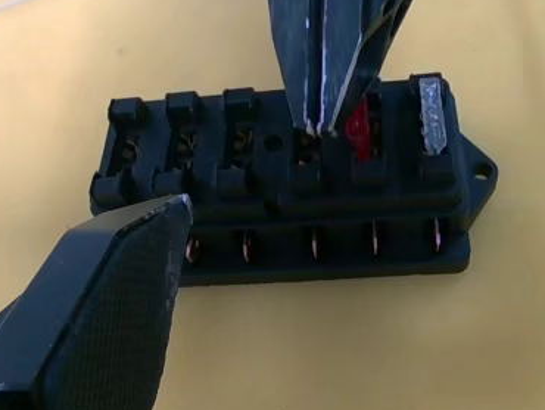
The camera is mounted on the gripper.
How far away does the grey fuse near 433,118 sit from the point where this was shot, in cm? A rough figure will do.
13 centimeters.
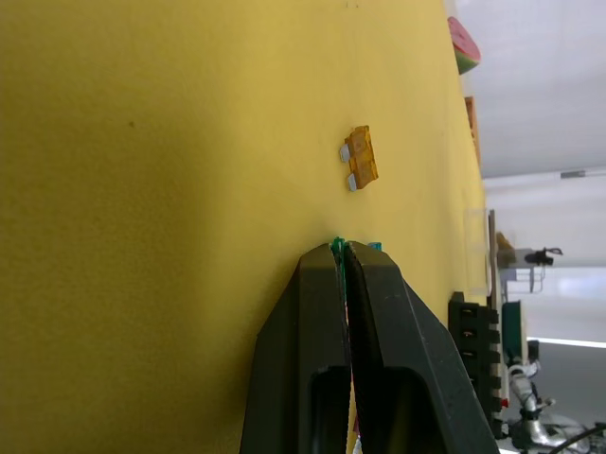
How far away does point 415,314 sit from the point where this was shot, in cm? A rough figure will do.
7 centimeters.
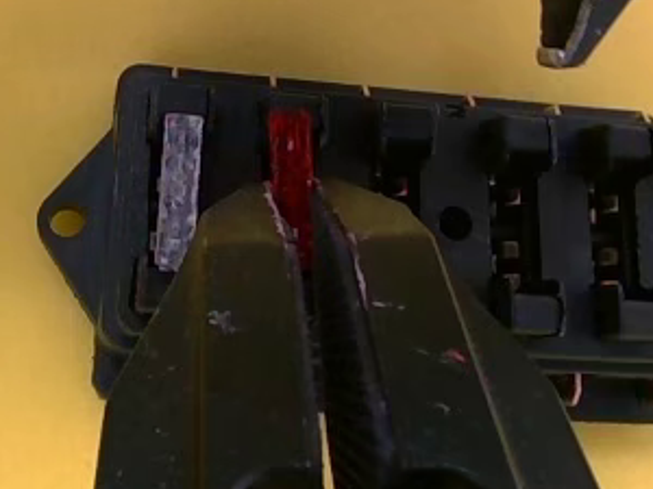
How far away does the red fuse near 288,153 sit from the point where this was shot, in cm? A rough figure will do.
11 centimeters.
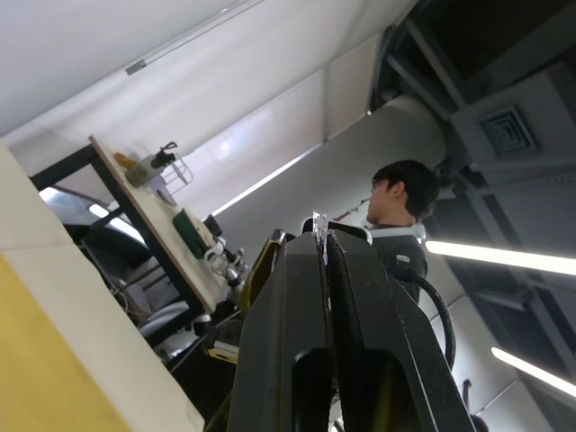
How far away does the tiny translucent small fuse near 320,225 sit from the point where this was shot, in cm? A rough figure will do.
10 centimeters.
